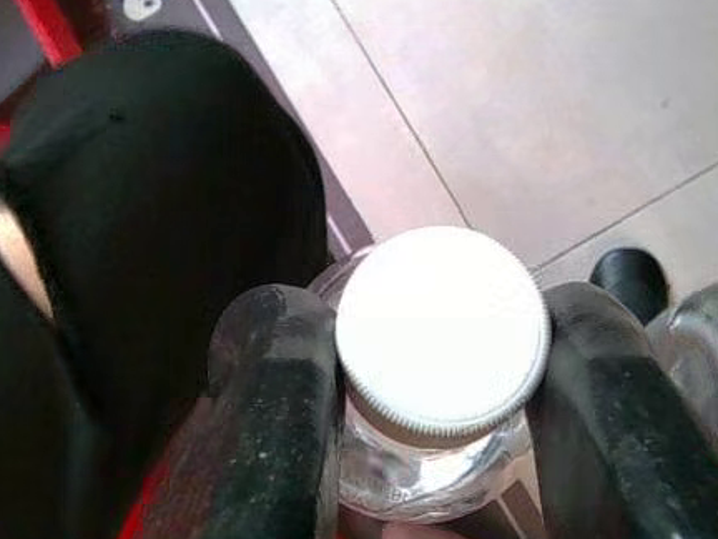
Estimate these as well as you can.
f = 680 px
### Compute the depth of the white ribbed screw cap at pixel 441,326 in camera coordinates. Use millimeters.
86 millimetres

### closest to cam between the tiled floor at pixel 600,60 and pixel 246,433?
Pixel 246,433

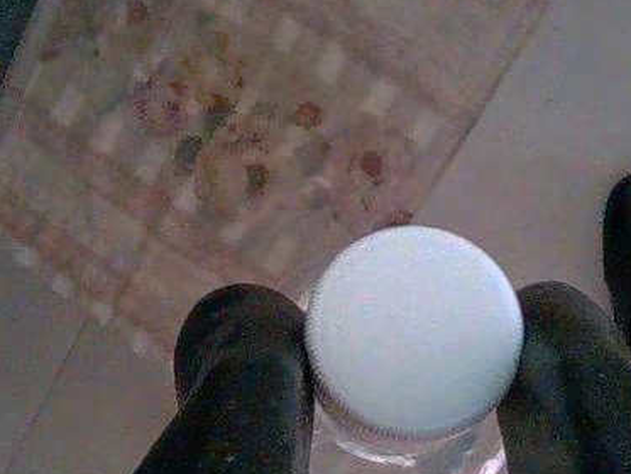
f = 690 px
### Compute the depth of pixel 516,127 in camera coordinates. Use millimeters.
611 millimetres

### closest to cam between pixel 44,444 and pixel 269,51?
Pixel 269,51

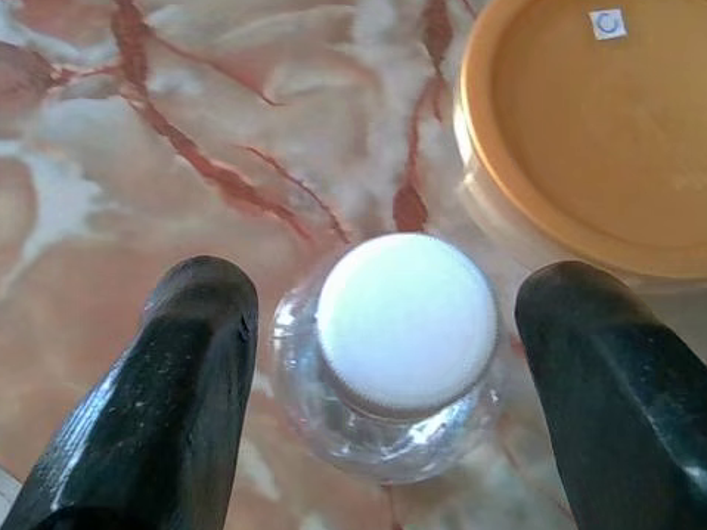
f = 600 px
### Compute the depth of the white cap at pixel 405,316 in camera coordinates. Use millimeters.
87 millimetres

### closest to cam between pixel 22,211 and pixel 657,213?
Pixel 657,213

